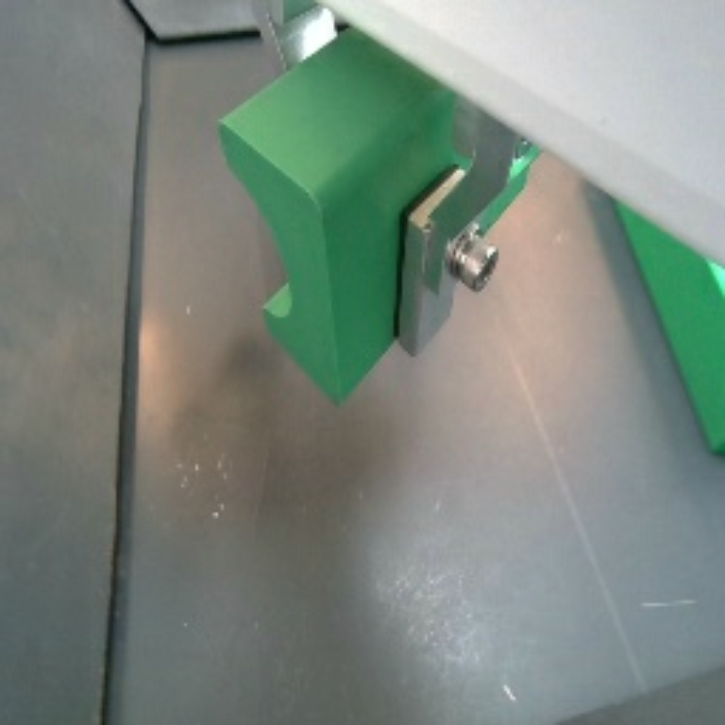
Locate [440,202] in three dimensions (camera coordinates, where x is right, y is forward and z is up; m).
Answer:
(0.022, 0.115, 0.031)

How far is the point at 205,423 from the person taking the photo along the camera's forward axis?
0.267 m

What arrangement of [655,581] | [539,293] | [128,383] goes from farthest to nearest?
[539,293], [128,383], [655,581]

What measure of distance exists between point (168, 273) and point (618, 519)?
31.6 cm

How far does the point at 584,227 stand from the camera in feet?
1.174

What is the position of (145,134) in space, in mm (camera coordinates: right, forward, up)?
(-184, 387, 151)

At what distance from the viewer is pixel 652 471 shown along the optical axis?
0.265m

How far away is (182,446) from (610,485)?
0.254 meters

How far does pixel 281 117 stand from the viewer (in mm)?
106

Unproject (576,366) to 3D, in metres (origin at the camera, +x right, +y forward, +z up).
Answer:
(0.150, 0.297, -0.002)

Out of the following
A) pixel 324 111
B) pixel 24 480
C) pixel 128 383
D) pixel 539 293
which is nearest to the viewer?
pixel 324 111

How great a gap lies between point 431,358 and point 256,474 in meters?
0.126

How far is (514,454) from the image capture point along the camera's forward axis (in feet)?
0.874

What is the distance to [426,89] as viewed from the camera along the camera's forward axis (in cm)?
10.5

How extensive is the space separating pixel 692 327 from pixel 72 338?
0.386m

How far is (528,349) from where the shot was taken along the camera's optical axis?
0.302 m

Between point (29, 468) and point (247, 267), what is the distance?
0.541 ft

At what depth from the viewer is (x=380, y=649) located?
217 millimetres

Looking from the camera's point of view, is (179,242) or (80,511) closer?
(80,511)

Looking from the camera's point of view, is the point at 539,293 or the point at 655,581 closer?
the point at 655,581

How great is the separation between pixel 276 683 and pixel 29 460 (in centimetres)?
14.3

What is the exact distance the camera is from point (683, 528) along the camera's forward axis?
9.86 inches
